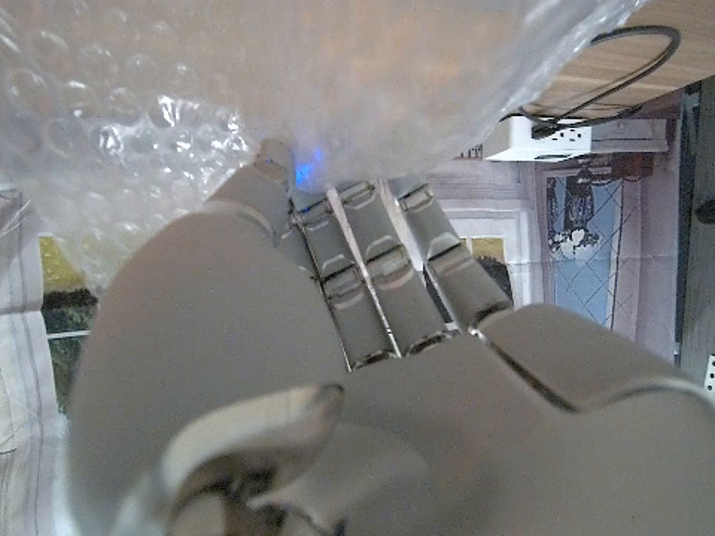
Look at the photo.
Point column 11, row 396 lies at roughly 0.41 meters from the camera.
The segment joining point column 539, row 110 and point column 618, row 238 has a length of 0.30 meters.
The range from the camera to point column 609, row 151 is 0.59 meters.
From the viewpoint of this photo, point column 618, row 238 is 0.61 meters away.
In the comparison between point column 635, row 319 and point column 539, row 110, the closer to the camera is point column 539, row 110.
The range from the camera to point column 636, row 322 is 0.63 meters.
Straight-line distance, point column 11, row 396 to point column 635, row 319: 0.99 meters.
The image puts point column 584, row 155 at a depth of 0.60 meters.
